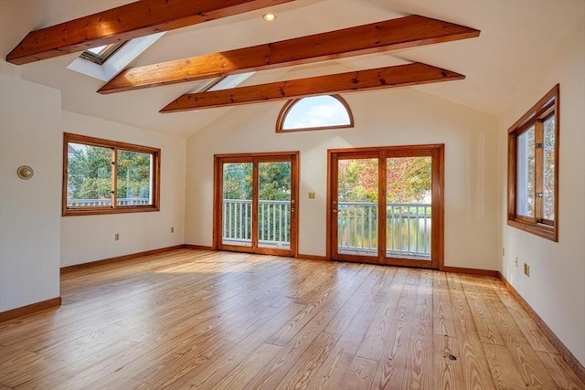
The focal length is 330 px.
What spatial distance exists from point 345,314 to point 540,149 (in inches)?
95.8

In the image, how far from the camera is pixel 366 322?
9.27 ft

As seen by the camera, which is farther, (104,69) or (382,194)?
(382,194)

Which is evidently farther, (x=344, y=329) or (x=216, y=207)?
(x=216, y=207)

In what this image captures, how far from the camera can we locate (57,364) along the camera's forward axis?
208cm

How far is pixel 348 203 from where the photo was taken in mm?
5457

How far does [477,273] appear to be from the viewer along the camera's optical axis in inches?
183

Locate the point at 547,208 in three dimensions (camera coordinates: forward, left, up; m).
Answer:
(2.99, -2.31, -0.12)

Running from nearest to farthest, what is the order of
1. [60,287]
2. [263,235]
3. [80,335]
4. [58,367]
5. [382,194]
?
[58,367] → [80,335] → [60,287] → [382,194] → [263,235]

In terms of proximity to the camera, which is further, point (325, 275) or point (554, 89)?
point (325, 275)

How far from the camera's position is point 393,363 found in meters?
2.14

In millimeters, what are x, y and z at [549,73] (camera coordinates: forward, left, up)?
(2631, -2058, 972)

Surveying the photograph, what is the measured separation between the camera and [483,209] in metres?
4.64

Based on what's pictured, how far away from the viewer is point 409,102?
16.4 ft

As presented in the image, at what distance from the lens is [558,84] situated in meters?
2.46

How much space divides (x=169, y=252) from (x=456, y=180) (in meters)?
5.06

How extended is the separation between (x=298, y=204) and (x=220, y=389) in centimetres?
403

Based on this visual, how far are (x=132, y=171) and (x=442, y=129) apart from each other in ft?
16.6

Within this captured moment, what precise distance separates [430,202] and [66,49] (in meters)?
4.77

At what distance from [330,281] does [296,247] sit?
167 centimetres

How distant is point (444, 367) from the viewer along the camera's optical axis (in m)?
2.10

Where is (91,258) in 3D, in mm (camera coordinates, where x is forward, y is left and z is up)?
(4910, 2995, -955)

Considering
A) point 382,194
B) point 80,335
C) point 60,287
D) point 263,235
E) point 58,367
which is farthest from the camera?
point 263,235
